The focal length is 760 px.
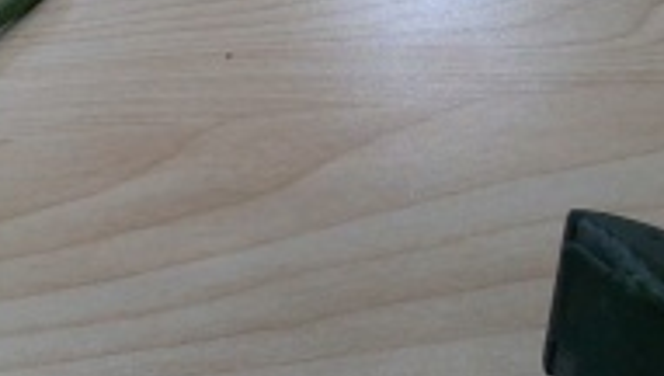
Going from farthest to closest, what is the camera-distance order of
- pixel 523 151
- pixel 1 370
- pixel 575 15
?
1. pixel 575 15
2. pixel 523 151
3. pixel 1 370

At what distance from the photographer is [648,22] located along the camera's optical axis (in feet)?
0.573

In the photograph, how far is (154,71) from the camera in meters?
0.182

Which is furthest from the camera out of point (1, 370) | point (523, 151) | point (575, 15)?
point (575, 15)

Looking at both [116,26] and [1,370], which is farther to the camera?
[116,26]

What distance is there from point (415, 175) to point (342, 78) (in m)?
0.033

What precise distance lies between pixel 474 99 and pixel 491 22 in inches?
0.98

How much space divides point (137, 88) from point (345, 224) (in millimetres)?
66

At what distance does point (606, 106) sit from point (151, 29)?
108 mm

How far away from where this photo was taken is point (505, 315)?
0.132 m

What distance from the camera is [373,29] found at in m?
0.183

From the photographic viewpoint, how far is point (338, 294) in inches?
5.39

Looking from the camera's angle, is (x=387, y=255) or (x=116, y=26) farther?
(x=116, y=26)

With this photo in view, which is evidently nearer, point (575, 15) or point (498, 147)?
point (498, 147)

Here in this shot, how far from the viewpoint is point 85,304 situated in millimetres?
139

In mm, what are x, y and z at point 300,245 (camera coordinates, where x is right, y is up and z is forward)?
(-6, -11, 144)

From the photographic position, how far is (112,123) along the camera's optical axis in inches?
6.74

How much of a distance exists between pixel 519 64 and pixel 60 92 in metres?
0.106

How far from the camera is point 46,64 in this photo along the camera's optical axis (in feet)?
0.620

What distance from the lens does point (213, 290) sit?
139mm

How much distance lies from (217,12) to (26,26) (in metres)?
0.056

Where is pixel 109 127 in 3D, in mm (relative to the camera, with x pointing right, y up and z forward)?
(-52, 14, 171)

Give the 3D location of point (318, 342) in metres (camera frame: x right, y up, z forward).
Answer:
(-0.003, -0.027, 0.131)
